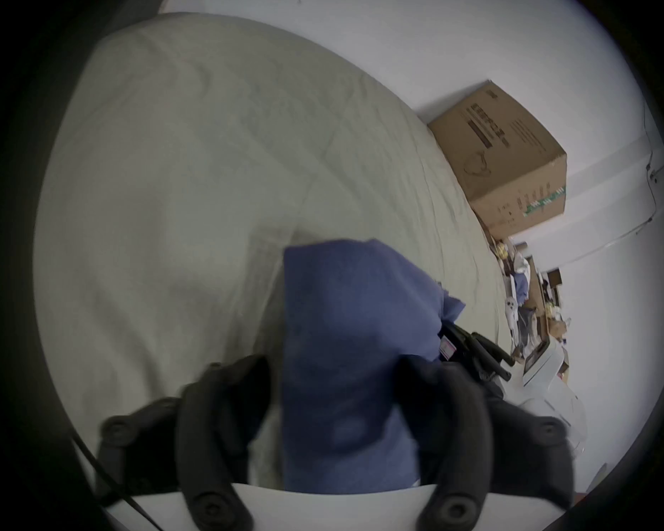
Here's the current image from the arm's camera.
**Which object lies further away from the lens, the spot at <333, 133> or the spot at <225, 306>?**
spot at <333, 133>

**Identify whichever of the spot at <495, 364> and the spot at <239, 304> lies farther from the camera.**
spot at <495, 364>

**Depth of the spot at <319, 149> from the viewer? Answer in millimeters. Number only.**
185

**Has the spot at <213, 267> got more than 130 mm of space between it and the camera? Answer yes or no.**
No.

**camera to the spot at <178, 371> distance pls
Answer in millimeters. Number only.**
69

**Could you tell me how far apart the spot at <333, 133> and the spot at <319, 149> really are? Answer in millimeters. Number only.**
51

